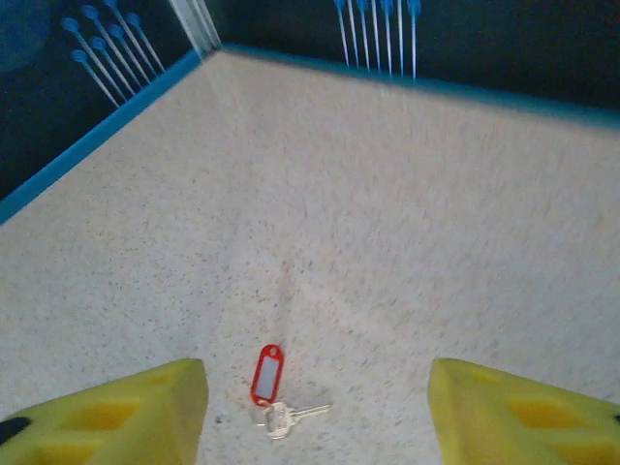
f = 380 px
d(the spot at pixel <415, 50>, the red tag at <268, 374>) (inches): 16.9
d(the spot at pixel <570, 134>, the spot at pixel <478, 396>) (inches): 16.4
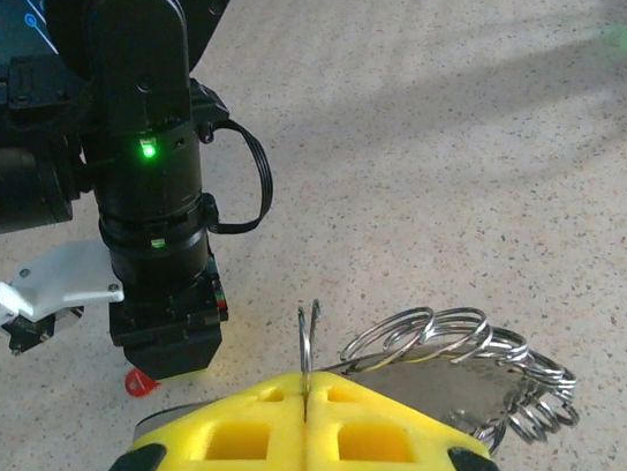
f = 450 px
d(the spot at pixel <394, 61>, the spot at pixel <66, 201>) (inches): 15.2
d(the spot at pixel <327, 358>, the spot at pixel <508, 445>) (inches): 4.8
